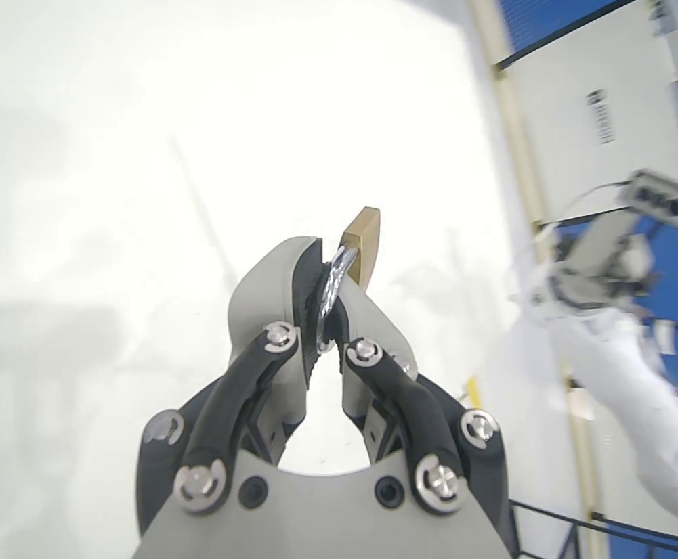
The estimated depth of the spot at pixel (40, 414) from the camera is 7 inches.
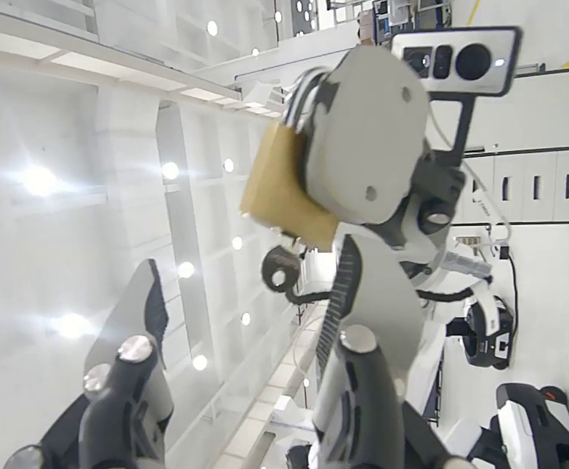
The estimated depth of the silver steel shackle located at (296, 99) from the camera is 5 inches.
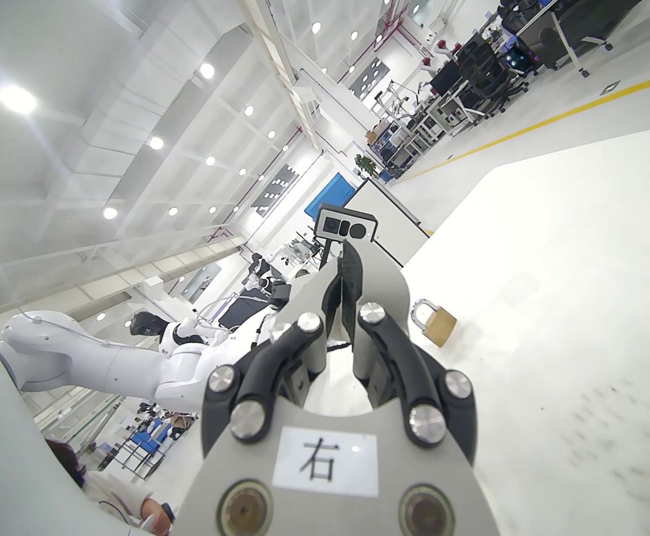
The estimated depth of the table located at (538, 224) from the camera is 12 inches.
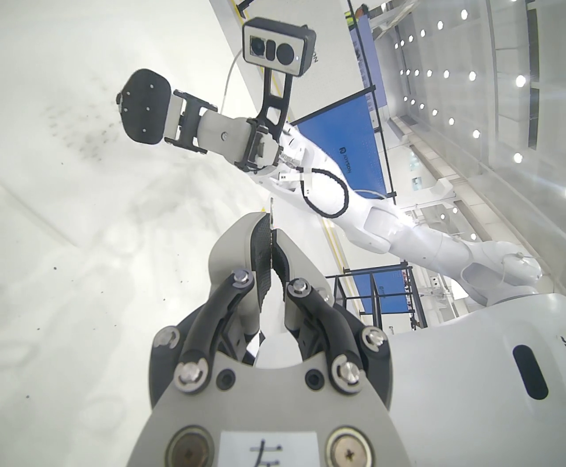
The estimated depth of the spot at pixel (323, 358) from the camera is 3 inches.
